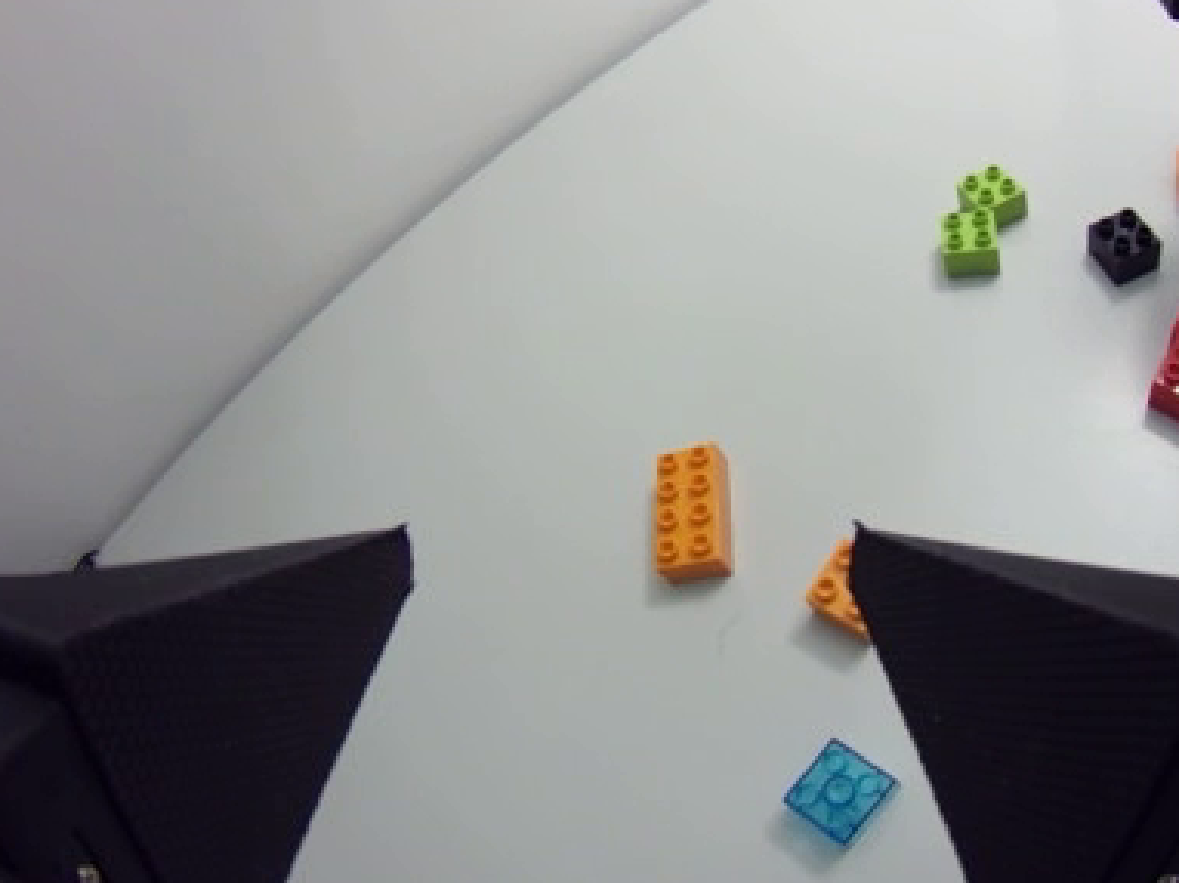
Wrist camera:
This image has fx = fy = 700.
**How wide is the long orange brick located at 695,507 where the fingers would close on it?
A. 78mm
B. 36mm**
B

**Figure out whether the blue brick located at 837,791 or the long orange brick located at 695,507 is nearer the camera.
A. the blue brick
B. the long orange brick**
A

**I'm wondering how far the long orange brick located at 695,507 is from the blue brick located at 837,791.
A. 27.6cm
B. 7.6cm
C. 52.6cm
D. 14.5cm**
D

